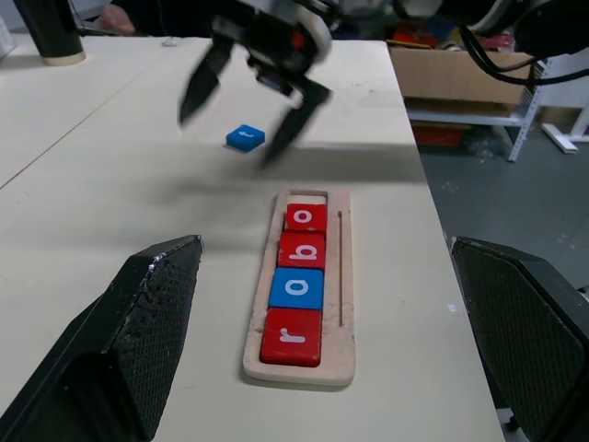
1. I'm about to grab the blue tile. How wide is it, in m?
0.040
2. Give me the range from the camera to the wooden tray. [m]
0.239
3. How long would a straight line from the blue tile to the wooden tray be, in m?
0.200
